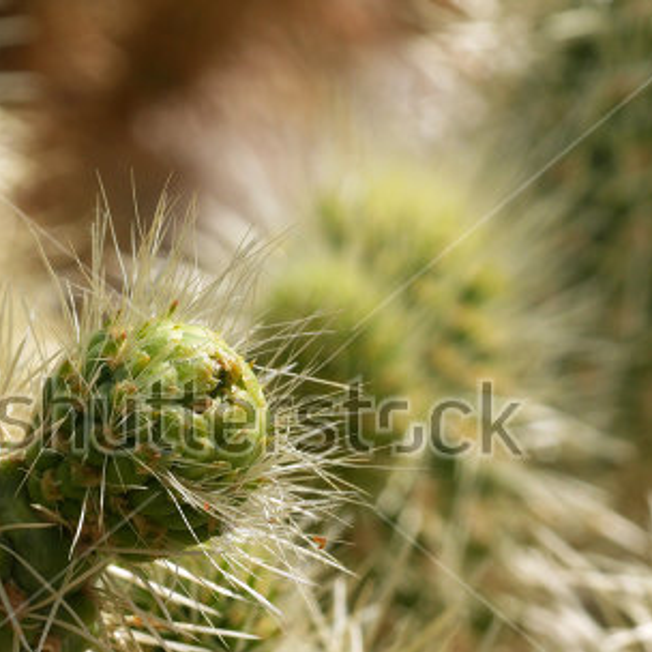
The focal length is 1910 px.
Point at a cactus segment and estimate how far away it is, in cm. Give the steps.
Location: (149, 436)
Edges: (54, 515), (243, 359)
Apparent size = √((243 − 54)² + (515 − 359)²) = 245 px
Real size ≈ 3.5 cm
Depth = focal length × real size / apparent size = 1910 × 3.5 / 245 = 27.3 cm
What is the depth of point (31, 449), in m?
0.284
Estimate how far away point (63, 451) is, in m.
0.278
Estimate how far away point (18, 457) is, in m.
0.285
